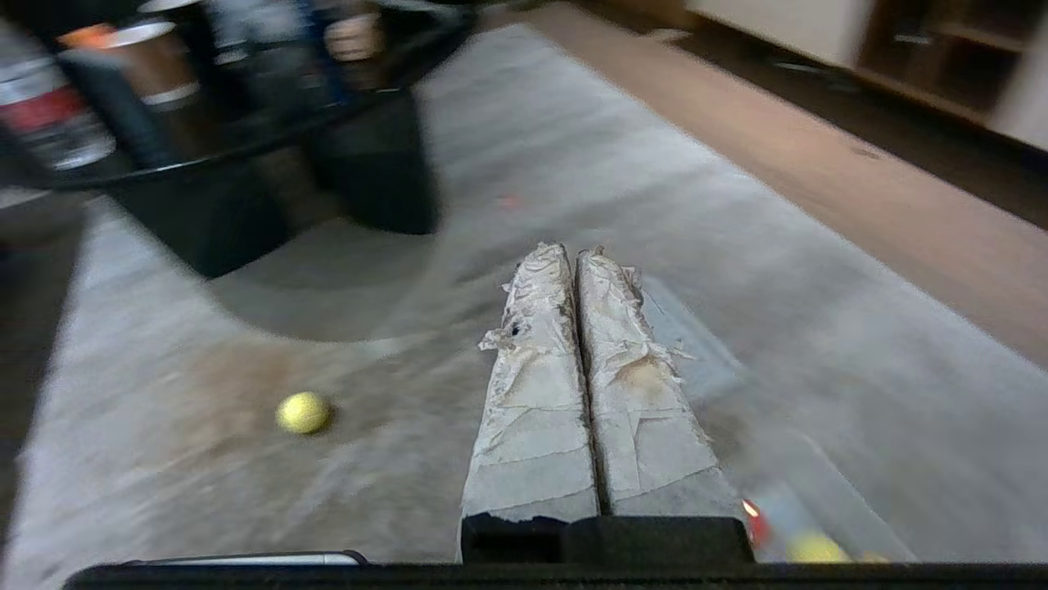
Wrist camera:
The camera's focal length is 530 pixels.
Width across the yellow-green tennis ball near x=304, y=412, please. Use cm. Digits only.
8.2

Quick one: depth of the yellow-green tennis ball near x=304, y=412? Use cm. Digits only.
85.4

